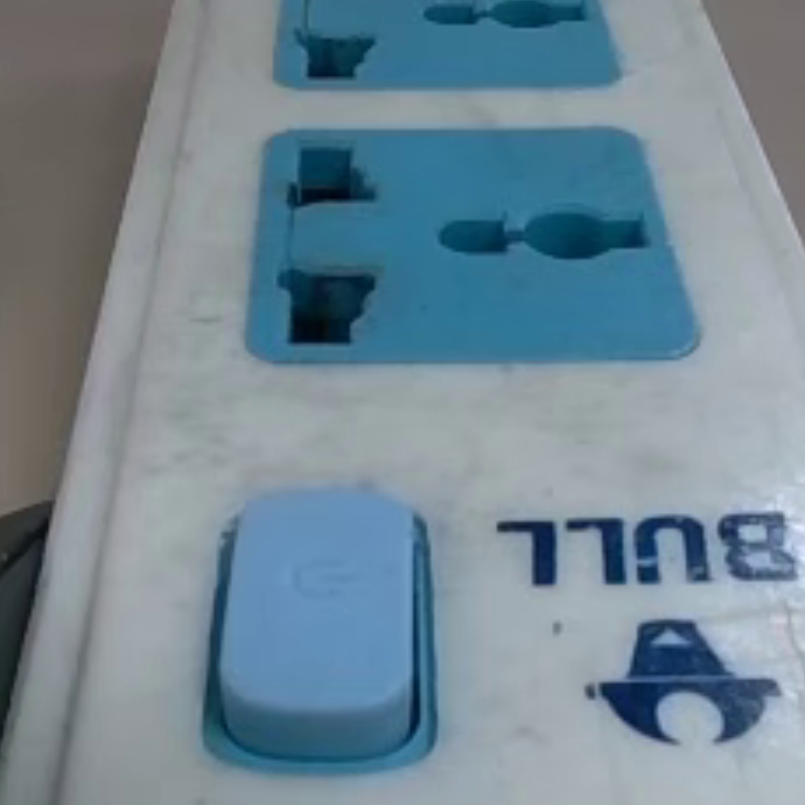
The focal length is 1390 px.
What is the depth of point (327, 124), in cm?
12.1
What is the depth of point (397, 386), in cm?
9.5
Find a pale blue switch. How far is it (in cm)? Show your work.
Pixel: (316, 610)
Opposite edges: (222, 626), (414, 626)
Apparent size = 414 - 222 = 192 px
Real size ≈ 1.0 cm
Depth = focal length * real size / apparent size = 1390 * 1.0 / 192 = 7.2 cm
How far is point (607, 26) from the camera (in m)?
0.14
